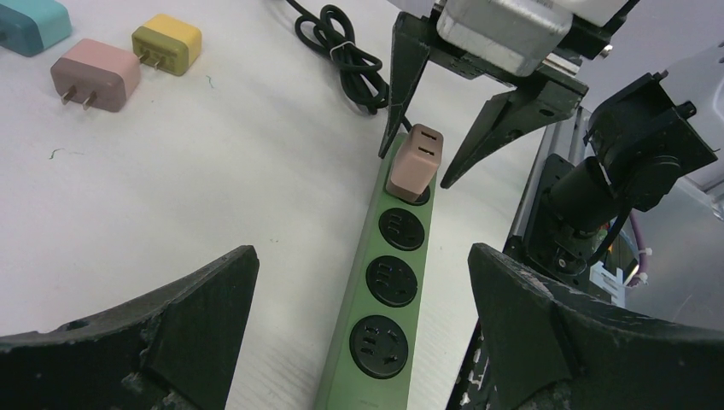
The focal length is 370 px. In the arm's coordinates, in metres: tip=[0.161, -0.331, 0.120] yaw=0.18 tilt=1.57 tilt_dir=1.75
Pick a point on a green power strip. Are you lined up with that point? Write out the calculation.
Green power strip: pixel (368, 386)
Where the gripper would land if lowered straight down: (304, 343)
Gap right in the image ≈ 0.032 m
Gap up in the image ≈ -0.029 m
Image right, in the arm's axes = (cos(yaw), sin(yaw)) = (cos(0.18), sin(0.18)) = (0.984, 0.179)
Image up, in the arm's axes = (-sin(yaw), cos(yaw)) = (-0.179, 0.984)
Move = gap right × image right + gap up × image up = 0.032 × (0.984, 0.179) + (-0.029) × (-0.179, 0.984) = (0.037, -0.023) m
New position = tip + move = (0.161, -0.331) + (0.037, -0.023) = (0.198, -0.354) m
Length of the move = √(0.037² + (-0.023)²) = 0.044 m
Lined up (within 0.02 m)? 0.044 ≥ 0.02, so no
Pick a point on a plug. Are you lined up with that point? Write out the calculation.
Plug: pixel (33, 20)
Where the gripper would land if lowered straight down: (304, 343)
Gap right in the image ≈ -0.229 m
Gap up in the image ≈ 0.194 m
Image right, in the arm's axes = (cos(yaw), sin(yaw)) = (cos(0.18), sin(0.18)) = (0.984, 0.179)
Image up, in the arm's axes = (-sin(yaw), cos(yaw)) = (-0.179, 0.984)
Move = gap right × image right + gap up × image up = -0.229 × (0.984, 0.179) + 0.194 × (-0.179, 0.984) = (-0.260, 0.150) m
New position = tip + move = (0.161, -0.331) + (-0.260, 0.150) = (-0.099, -0.181) m
Length of the move = √((-0.260)² + 0.150²) = 0.300 m
Lined up (within 0.02 m)? 0.300 ≥ 0.02, so no
